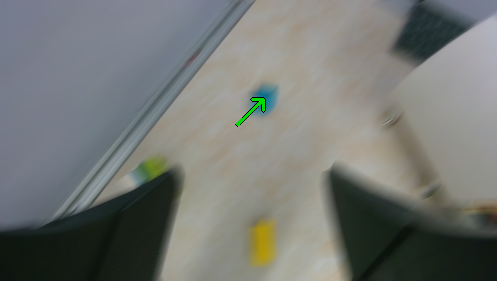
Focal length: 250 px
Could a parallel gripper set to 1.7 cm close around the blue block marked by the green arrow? nope
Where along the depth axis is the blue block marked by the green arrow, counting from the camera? about 39.6 cm
